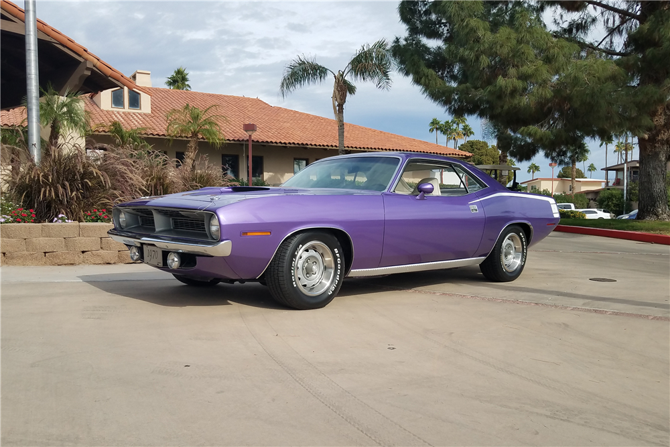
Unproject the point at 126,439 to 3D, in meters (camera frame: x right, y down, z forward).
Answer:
(-0.92, 0.95, 2.64)

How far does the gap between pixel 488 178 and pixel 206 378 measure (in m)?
4.83

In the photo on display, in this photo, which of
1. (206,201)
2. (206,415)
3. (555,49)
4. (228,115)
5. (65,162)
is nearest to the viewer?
(206,415)

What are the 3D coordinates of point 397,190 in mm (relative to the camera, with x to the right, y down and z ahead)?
(639, -335, 6129)

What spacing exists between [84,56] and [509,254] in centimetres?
1076

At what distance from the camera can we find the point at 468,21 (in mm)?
17219

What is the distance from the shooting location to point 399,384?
345 centimetres

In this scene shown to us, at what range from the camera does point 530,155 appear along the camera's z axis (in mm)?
20781

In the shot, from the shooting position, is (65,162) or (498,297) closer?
(498,297)

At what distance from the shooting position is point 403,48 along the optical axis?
2081cm

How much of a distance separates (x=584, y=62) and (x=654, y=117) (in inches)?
117

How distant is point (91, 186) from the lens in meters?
8.89

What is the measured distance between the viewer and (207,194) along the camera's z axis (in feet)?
17.7

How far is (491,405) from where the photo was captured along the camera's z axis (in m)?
3.16

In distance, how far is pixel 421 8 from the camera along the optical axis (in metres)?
21.1

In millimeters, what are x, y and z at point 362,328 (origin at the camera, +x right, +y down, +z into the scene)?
(215, 827, 4758)

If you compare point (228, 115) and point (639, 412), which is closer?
point (639, 412)

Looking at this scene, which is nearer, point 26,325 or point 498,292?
point 26,325

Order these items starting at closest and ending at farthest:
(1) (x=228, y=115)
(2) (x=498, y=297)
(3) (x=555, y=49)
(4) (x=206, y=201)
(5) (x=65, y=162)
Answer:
1. (4) (x=206, y=201)
2. (2) (x=498, y=297)
3. (5) (x=65, y=162)
4. (3) (x=555, y=49)
5. (1) (x=228, y=115)

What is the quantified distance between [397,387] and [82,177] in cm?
700

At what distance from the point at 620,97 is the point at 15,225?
13564 millimetres

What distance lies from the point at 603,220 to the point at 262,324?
673 inches

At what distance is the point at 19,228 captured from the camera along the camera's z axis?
797 cm
